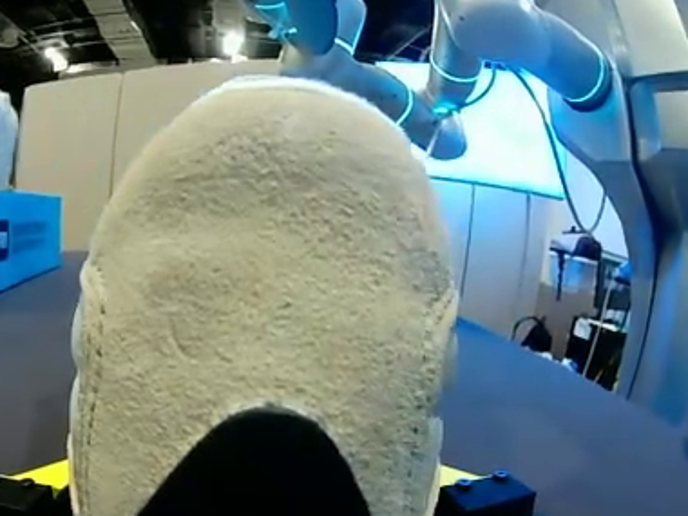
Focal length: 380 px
Who's farther from the camera here, pixel column 473, row 263 or pixel column 26, row 84? Answer in a sentence. It would be pixel column 26, row 84.
distance from camera to pixel column 411, row 207, in m? Answer in a sentence. It's roughly 0.07 m from the lens.
Which one's further back, pixel column 420, row 35 or pixel column 558, row 196? Answer in a sentence. Pixel column 420, row 35, it's more distant.
In this photo, does pixel column 151, row 35 lie less than 8.2 m from the point the shot was taken from? Yes.
Need depth of pixel column 96, row 66 from the camera. In m, please. Tell me briefly. Depth: 4.50 m.
Distance between pixel column 473, row 263 and pixel column 96, row 66 please
In m, please. Tell me briefly. Estimated: 5.79 m.
what is distance between pixel column 151, row 35 and pixel column 26, row 84
In m, please. Answer in a sentence. I'd say 2.19 m.
